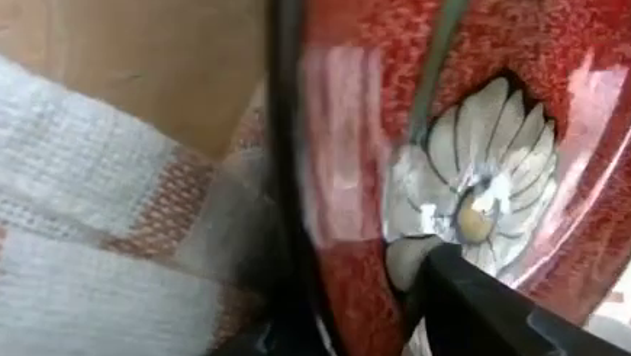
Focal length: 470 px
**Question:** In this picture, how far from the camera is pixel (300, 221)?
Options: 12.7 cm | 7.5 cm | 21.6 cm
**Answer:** 7.5 cm

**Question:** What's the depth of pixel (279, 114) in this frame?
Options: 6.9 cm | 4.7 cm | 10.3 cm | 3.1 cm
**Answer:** 6.9 cm

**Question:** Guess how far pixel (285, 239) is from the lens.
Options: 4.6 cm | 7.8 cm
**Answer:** 7.8 cm

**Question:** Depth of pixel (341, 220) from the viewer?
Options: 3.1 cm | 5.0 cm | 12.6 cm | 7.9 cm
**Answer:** 7.9 cm

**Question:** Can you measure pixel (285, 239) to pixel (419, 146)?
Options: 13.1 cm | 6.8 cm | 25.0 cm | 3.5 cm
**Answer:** 3.5 cm

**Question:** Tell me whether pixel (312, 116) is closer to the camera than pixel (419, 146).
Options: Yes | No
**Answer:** Yes

